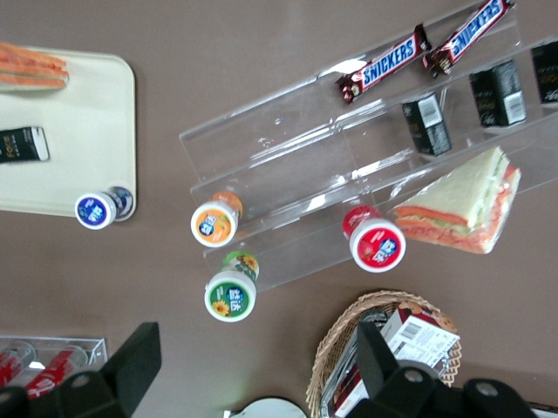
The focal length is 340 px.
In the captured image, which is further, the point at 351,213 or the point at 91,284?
the point at 91,284

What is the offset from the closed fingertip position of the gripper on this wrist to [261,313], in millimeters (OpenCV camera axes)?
(-31, 140, 470)

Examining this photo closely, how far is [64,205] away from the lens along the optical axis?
58.4cm

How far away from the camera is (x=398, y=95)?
525mm

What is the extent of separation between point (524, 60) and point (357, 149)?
25.6 centimetres

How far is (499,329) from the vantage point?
2.031ft

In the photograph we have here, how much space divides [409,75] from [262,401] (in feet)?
2.092

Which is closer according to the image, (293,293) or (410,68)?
(410,68)

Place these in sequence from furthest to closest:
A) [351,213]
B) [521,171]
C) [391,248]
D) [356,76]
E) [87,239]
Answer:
1. [87,239]
2. [521,171]
3. [356,76]
4. [351,213]
5. [391,248]

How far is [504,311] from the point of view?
2.001 feet

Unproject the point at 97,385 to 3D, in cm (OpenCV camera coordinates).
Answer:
(-5.2, 5.0, 9.4)

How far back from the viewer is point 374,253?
348 millimetres

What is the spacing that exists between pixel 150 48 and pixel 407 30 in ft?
1.297

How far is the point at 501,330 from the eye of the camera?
24.38 inches

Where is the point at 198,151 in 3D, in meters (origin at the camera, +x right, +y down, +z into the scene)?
(-0.140, -0.097, 0.556)

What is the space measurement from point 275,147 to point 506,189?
328 mm

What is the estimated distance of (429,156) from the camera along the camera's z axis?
439 mm

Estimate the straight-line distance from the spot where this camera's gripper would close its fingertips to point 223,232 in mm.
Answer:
265

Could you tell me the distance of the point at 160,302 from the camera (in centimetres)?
62.6

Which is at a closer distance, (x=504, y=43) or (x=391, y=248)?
(x=391, y=248)

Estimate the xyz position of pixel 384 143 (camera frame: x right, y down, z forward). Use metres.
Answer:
(0.165, -0.108, 0.543)

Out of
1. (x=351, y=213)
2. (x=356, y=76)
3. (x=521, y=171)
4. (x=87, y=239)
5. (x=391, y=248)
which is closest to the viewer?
(x=391, y=248)

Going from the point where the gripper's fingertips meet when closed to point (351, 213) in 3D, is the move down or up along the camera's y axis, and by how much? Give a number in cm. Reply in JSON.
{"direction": "up", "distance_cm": 4.8}

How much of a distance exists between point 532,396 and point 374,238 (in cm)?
60.2

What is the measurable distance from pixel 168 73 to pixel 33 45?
0.216m

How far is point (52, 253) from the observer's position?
0.608 m

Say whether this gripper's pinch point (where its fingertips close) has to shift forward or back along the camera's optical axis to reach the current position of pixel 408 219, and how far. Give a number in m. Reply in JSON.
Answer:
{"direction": "forward", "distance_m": 0.250}
